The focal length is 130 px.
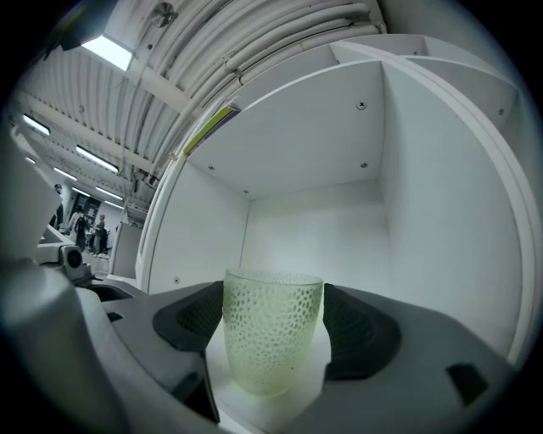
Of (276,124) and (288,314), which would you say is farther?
(276,124)

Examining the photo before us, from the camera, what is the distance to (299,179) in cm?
29.6

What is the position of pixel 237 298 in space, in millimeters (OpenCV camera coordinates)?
(-21, 47, 67)

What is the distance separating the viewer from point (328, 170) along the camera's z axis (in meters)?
0.252

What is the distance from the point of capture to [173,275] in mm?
215

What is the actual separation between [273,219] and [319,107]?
28.1 cm

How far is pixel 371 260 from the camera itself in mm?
206

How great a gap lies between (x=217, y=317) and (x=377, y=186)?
345mm

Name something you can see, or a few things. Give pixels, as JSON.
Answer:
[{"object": "pale green dimpled glass cup", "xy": [271, 339]}]

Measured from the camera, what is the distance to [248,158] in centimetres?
25.0

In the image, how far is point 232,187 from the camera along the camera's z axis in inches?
14.42

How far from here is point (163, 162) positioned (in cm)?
155.0

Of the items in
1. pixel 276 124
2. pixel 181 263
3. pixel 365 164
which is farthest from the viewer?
pixel 181 263

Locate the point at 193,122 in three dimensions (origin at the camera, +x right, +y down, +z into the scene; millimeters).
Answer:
(-820, -1001, 1034)

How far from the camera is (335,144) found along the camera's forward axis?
0.187 metres

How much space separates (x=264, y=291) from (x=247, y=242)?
338 millimetres

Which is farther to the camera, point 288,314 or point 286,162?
point 286,162

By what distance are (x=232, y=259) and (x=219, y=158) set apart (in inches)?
10.67
